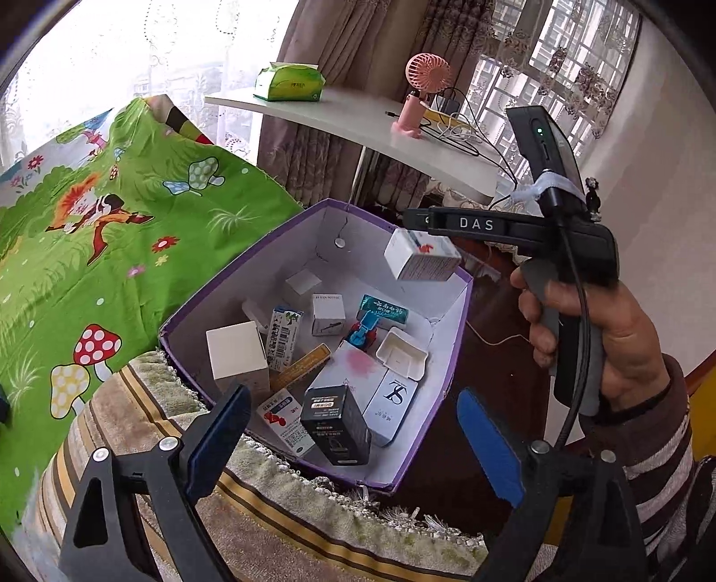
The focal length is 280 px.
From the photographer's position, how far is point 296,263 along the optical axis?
0.414 metres

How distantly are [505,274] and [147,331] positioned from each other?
5.631 feet

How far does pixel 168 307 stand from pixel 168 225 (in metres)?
0.143

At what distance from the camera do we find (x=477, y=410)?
0.088m

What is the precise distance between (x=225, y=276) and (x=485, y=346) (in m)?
1.107

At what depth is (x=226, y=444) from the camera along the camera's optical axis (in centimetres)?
7.6

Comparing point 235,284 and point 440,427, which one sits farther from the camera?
point 440,427

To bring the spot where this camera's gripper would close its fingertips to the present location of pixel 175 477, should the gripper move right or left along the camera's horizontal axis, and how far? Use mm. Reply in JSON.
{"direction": "left", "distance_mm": 45}

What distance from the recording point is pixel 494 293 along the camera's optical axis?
4.436 ft

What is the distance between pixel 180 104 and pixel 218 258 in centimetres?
61.8

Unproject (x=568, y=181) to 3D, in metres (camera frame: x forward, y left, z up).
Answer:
(0.108, -0.122, 0.072)

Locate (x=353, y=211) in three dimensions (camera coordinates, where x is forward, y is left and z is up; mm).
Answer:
(385, 0, 143)

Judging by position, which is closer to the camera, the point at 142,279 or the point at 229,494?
the point at 229,494

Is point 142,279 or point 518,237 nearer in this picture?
point 518,237

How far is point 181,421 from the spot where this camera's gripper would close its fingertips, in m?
0.108

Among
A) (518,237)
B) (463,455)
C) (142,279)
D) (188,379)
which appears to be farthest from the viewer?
(463,455)

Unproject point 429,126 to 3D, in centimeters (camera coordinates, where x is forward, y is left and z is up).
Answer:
(60.7, -20.7, 49.7)

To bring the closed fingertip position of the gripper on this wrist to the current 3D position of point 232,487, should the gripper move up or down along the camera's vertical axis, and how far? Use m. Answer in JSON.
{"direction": "down", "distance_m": 0.053}

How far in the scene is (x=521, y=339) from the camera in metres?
1.163

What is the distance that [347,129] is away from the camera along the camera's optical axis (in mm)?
384

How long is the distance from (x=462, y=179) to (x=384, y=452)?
39.0cm

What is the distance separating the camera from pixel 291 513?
0.345ft

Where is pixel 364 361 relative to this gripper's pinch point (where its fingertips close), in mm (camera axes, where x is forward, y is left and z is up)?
(198, -14, -28)

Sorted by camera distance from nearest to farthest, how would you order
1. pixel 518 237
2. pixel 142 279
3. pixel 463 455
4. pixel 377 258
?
pixel 518 237, pixel 142 279, pixel 377 258, pixel 463 455

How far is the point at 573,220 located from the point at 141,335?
13.40 inches

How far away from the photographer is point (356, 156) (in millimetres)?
1120

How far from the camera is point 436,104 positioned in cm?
67.6
